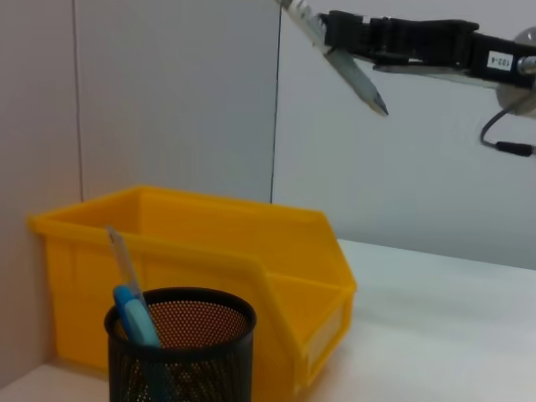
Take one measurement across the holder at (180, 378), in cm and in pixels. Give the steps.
True size ~ 7.6 cm
Edges: (110, 377), (251, 377)
Apparent size = 251 - 110 = 141 px
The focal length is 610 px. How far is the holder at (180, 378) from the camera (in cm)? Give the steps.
Distance from the camera = focal length * true size / apparent size = 610 * 7.6 / 141 = 32.9 cm
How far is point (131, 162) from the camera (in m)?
0.559
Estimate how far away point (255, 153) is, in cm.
81.3
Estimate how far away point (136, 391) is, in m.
0.320
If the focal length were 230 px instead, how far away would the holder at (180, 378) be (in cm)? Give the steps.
Distance from the camera = focal length * true size / apparent size = 230 * 7.6 / 141 = 12.4 cm
